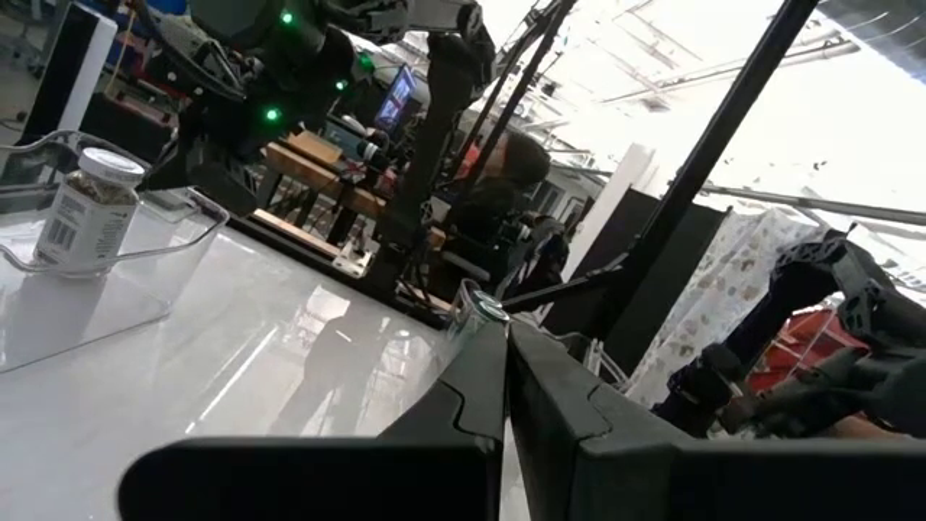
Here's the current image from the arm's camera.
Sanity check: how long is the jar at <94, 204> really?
107 mm
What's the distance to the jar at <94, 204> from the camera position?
402 mm
